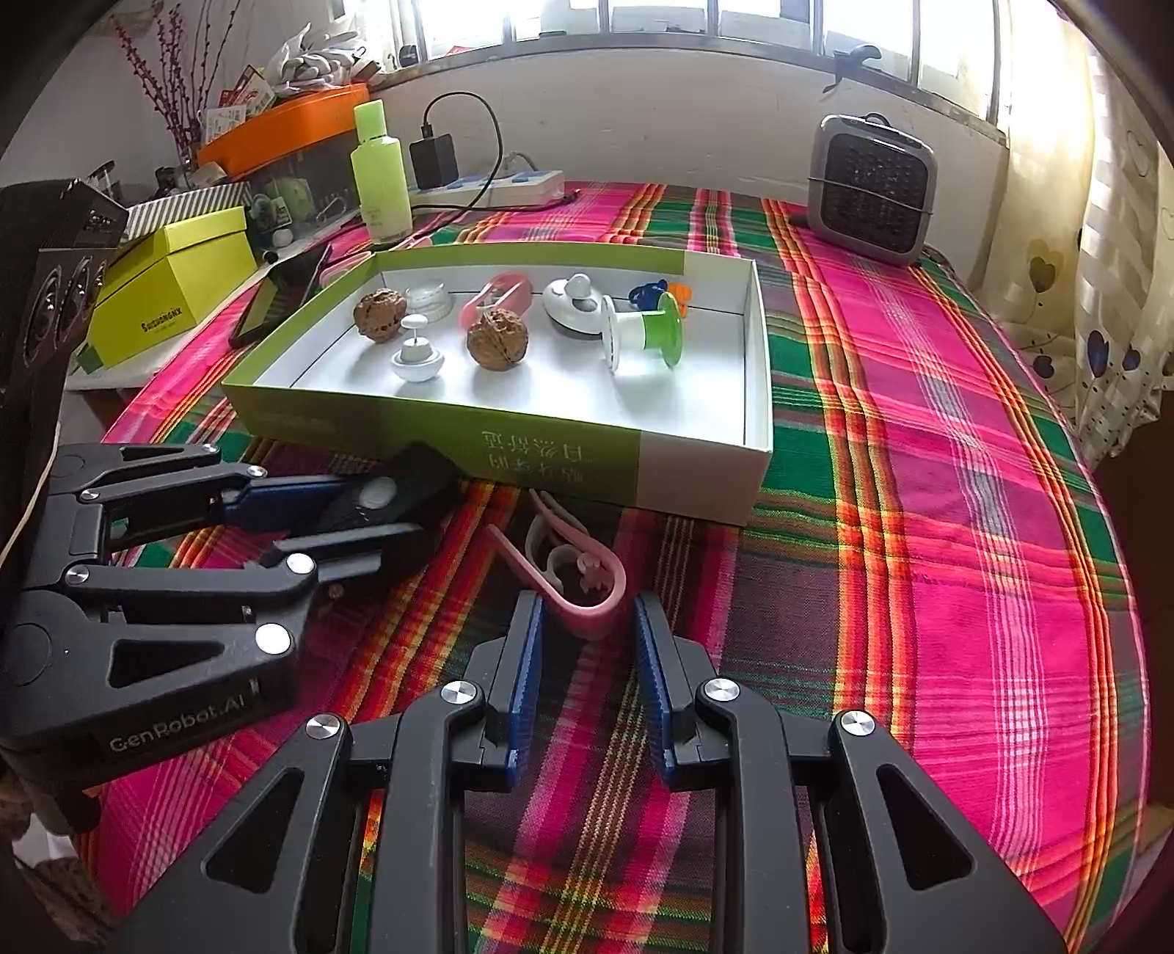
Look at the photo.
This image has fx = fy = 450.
Prompt: Treated as a south-up map, would the walnut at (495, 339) lie to the south of the pink clip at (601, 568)?
Response: Yes.

Prompt: Rebuilding this photo as paper cutout layers, should the walnut be placed behind the pink clip?
Response: Yes.

